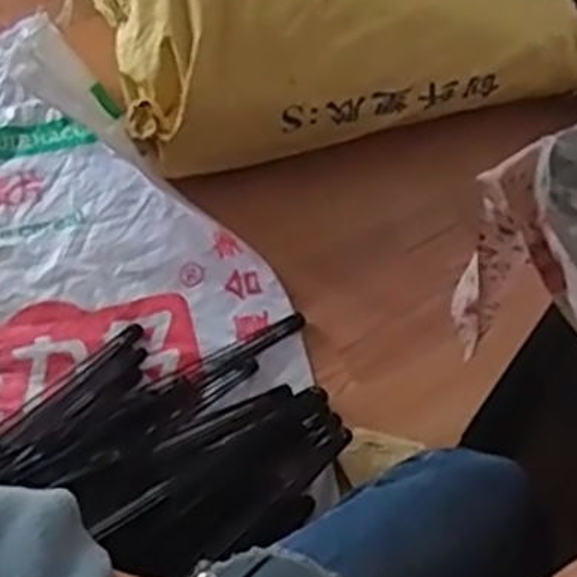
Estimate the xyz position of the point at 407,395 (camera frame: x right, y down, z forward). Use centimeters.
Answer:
(15.5, 13.9, 117.1)

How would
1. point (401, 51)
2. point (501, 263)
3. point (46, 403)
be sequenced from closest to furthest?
point (501, 263) < point (46, 403) < point (401, 51)

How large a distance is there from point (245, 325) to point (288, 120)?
28.3cm

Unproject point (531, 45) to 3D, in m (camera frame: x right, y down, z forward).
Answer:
(0.338, -0.337, 1.283)

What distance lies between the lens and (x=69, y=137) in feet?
4.462

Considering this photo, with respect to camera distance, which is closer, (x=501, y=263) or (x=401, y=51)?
(x=501, y=263)

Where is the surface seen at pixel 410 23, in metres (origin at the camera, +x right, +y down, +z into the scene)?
(0.166, -0.358, 1.255)

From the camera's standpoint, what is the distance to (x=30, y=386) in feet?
3.797

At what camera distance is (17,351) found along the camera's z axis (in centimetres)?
117.4

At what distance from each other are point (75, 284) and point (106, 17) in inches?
15.30

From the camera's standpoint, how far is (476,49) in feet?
4.179

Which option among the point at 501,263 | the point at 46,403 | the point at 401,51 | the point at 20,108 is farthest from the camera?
the point at 20,108

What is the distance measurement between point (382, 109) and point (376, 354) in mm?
342

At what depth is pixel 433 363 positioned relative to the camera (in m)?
1.186

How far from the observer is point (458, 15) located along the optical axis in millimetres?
1275

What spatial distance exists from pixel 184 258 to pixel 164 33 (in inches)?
11.61

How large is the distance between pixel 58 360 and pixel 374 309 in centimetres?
42.0

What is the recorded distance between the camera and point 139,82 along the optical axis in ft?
3.915

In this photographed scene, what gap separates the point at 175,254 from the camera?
1268mm

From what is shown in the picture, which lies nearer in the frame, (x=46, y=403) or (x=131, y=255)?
(x=46, y=403)

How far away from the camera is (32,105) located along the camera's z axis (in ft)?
4.526

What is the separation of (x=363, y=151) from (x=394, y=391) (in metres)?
0.348
